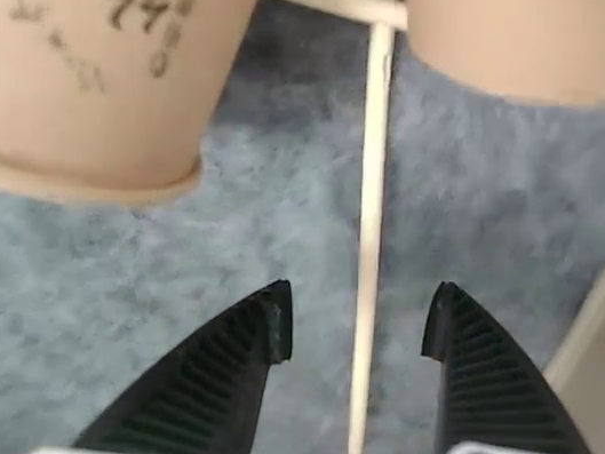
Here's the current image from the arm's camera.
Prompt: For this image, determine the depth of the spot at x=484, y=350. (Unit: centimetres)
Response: 10.3 centimetres

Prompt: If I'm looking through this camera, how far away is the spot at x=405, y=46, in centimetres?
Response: 12.7 centimetres

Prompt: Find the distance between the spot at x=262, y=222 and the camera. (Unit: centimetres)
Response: 15.0 centimetres

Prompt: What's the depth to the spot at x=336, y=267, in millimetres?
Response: 156 millimetres

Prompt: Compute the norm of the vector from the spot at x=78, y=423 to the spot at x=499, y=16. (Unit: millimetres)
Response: 184 millimetres

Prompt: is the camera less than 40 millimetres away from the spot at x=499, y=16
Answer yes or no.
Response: No

